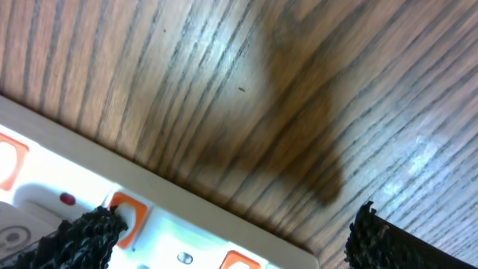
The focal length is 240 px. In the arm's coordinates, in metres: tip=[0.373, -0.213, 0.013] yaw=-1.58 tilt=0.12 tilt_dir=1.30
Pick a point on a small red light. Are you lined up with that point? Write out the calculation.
Small red light: pixel (67, 198)
Where the gripper would land: (241, 191)
Error right in the image ≈ -0.070 m
Error up in the image ≈ 0.005 m (measured in the arm's xy plane; from this camera angle, the point appears below the landing spot)
Image right, in the arm's axes = (cos(yaw), sin(yaw)) = (cos(-1.58), sin(-1.58)) = (-0.009, -1.000)
Image up, in the arm's axes = (-sin(yaw), cos(yaw)) = (1.000, -0.009)
Move = error right × image right + error up × image up = -0.070 × (-0.009, -1.000) + 0.005 × (1.000, -0.009) = (0.006, 0.070) m
Goal = tip + move = (0.373, -0.213) + (0.006, 0.070) = (0.379, -0.143) m
Distance to move = √(0.006² + 0.070²) = 0.070 m
Lined up (within 0.02 m)? 0.070 ≥ 0.02, so no
